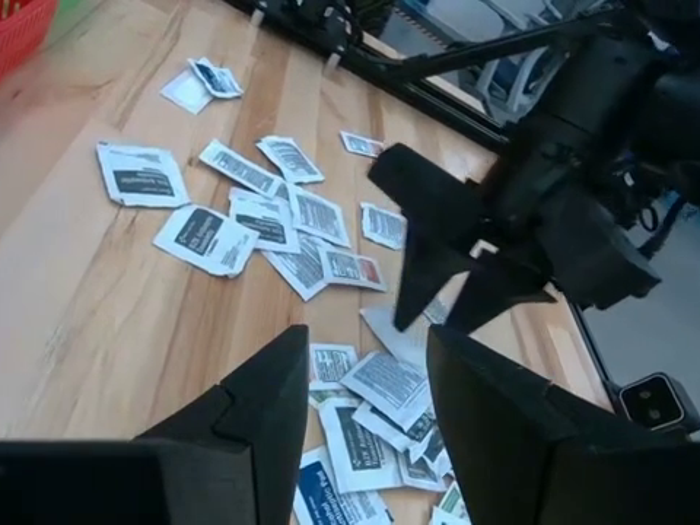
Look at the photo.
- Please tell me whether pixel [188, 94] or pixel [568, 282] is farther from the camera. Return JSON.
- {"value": "pixel [188, 94]"}
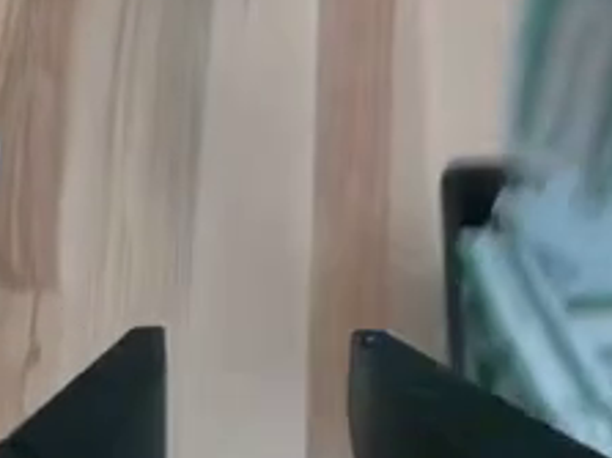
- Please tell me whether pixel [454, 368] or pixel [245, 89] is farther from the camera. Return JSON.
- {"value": "pixel [245, 89]"}
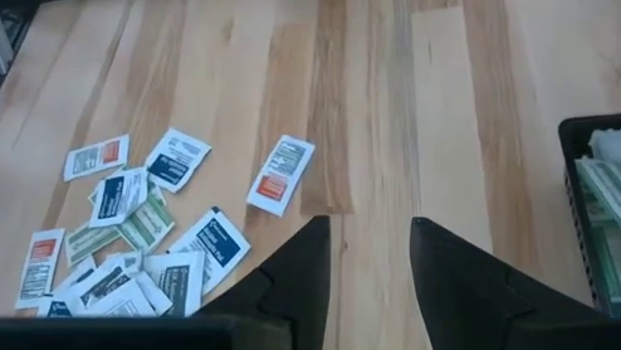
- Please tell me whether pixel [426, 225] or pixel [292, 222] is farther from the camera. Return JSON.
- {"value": "pixel [292, 222]"}
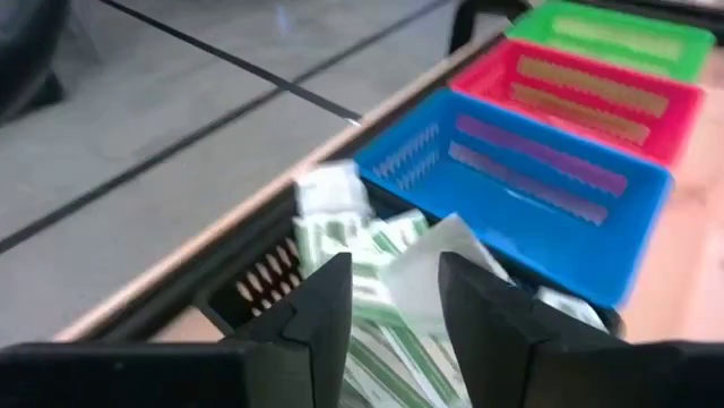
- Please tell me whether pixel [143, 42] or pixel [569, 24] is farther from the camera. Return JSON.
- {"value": "pixel [143, 42]"}
